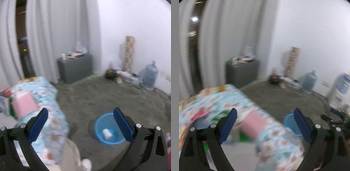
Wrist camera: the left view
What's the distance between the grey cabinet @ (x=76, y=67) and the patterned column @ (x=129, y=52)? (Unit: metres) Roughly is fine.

0.97

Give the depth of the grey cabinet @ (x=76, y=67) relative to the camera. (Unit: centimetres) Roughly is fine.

126

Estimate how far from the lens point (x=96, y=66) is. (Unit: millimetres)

1566

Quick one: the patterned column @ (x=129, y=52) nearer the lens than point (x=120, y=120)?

no

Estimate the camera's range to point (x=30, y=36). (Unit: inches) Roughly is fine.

33

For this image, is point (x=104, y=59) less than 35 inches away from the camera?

no

